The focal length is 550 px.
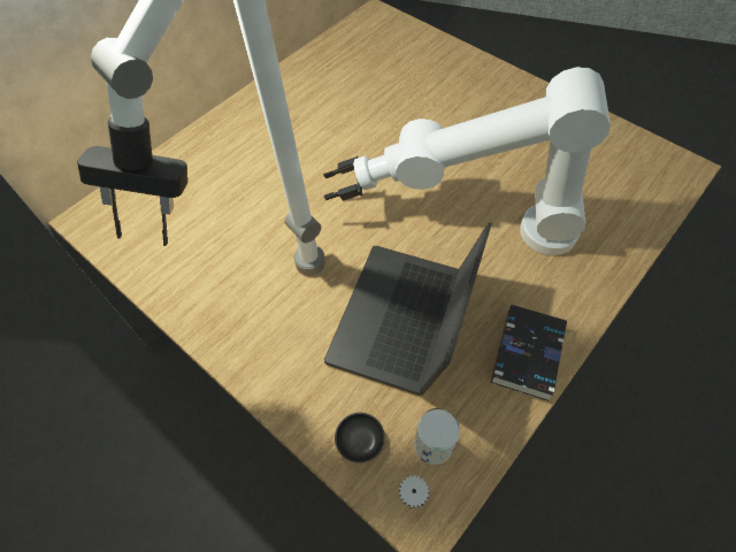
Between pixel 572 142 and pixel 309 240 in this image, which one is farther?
pixel 309 240

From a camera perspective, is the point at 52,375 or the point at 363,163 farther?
the point at 52,375

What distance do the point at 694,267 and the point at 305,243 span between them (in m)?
1.64

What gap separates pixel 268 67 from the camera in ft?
2.56

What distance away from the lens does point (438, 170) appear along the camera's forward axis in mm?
1140

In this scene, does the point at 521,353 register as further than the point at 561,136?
Yes

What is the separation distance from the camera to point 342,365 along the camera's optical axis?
111.6cm

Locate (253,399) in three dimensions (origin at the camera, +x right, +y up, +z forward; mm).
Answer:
(-227, -246, 1093)

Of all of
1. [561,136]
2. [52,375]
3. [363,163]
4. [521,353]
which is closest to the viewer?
[561,136]

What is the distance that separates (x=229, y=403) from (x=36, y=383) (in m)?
0.67

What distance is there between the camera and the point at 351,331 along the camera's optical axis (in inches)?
45.48

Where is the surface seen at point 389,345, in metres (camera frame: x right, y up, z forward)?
(0.044, -0.144, 1.137)

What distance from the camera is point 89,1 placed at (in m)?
1.12

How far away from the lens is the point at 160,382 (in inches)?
73.21

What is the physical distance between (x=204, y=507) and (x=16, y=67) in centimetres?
125.8

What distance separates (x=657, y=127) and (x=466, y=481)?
6.933 feet

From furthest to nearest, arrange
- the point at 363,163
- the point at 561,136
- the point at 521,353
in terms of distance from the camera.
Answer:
the point at 363,163
the point at 521,353
the point at 561,136

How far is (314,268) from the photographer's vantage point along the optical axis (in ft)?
4.00

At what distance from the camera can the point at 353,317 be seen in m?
1.17

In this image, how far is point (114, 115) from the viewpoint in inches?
27.98

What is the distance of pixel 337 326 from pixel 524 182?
1.998 ft

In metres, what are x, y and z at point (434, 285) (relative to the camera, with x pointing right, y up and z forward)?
(0.146, -0.022, 1.210)

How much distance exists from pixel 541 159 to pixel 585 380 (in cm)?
82.4
